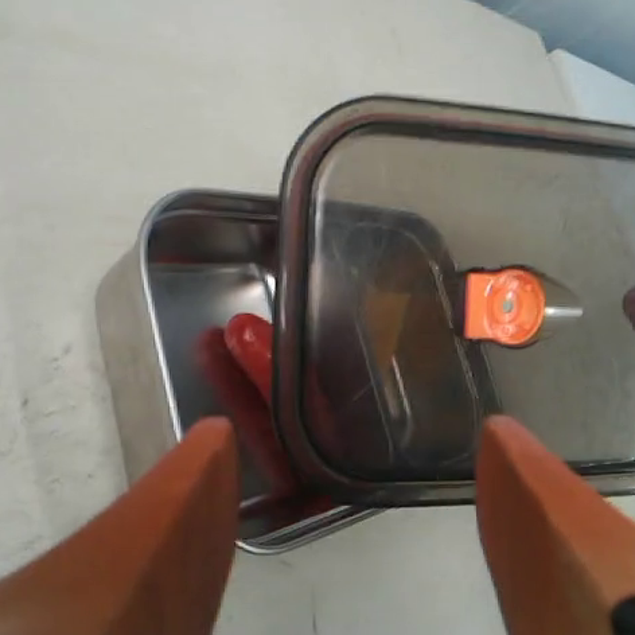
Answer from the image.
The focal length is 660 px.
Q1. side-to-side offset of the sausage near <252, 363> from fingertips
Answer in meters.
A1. left: 0.050

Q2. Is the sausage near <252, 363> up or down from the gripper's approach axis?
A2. down

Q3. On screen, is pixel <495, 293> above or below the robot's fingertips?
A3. above

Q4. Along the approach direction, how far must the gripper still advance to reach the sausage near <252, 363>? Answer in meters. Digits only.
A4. 0.190

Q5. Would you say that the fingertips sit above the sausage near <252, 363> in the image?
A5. no

